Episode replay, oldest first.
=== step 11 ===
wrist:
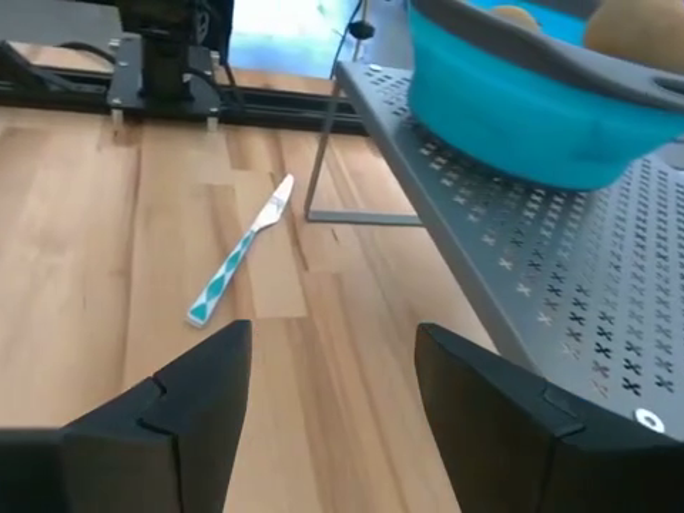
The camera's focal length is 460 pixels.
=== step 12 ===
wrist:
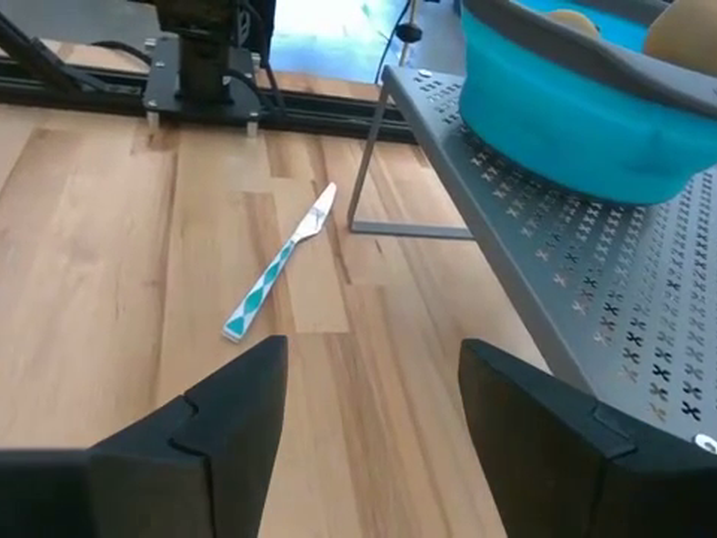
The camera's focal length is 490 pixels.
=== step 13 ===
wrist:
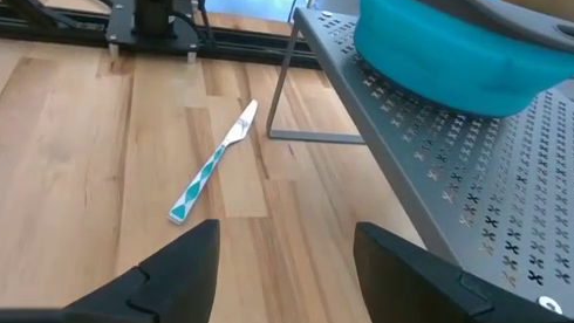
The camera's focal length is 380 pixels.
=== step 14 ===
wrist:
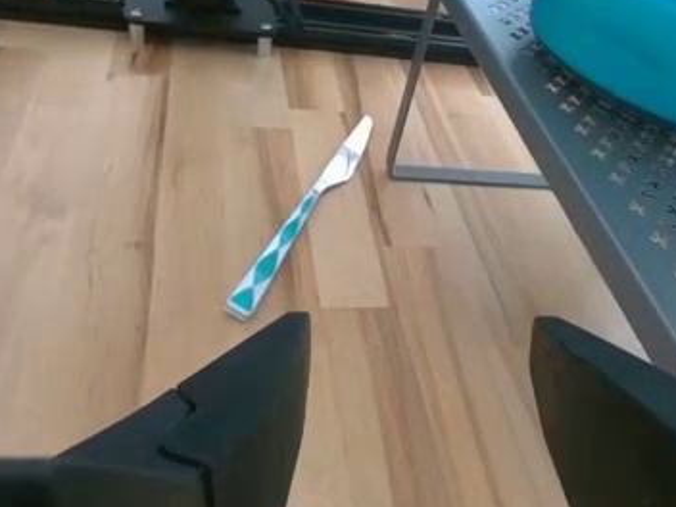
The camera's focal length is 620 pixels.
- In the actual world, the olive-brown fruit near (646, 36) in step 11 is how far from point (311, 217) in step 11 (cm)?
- About 28.7 centimeters, straight-line.
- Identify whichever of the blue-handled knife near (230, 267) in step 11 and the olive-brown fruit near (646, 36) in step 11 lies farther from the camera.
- The more distant is the blue-handled knife.
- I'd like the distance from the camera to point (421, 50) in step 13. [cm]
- Roughly 24.1 centimeters from the viewpoint.
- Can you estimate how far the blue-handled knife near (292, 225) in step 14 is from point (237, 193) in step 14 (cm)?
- 4.9 centimeters or so.
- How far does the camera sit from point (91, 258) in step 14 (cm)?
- Its depth is about 35.7 centimeters.
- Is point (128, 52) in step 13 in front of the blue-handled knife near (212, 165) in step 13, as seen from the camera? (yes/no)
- no
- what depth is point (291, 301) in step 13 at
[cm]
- Depth: 30.5 centimeters.
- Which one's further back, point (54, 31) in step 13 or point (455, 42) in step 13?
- That's point (54, 31) in step 13.
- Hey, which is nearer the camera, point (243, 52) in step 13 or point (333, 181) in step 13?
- Point (333, 181) in step 13.
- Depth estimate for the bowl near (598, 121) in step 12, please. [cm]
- Looks like 22.0 centimeters.
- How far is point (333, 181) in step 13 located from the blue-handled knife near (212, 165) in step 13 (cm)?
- About 13.6 centimeters, straight-line.
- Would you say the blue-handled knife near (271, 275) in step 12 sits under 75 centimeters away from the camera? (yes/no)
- yes
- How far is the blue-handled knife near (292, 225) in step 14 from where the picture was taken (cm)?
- About 39.4 centimeters from the camera.
